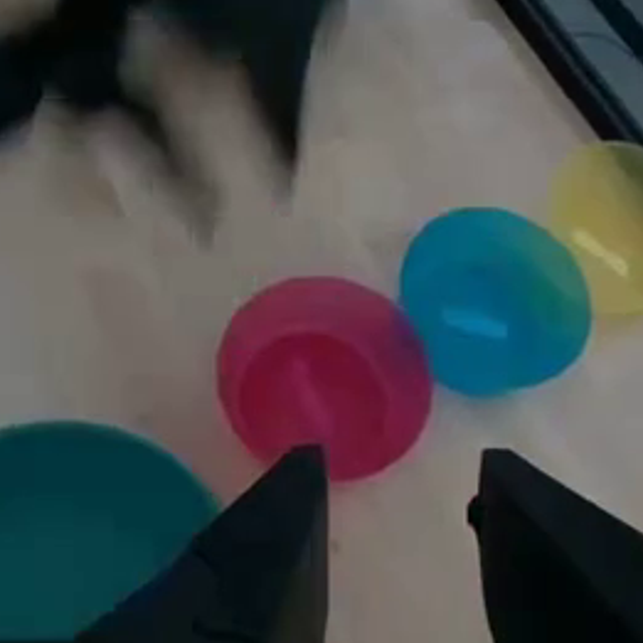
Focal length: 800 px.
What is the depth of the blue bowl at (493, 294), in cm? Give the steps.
Physical size ~ 11.4 cm
Edge pixels: (455, 212), (535, 384)
Size in the image = sqrt((535 - 455)**2 + (384 - 212)**2) = 190 px
Depth = focal length * physical size / size in the image = 800 * 11.4 / 190 = 48.0 cm
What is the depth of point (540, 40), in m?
0.612
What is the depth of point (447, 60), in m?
0.597
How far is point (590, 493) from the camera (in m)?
0.481
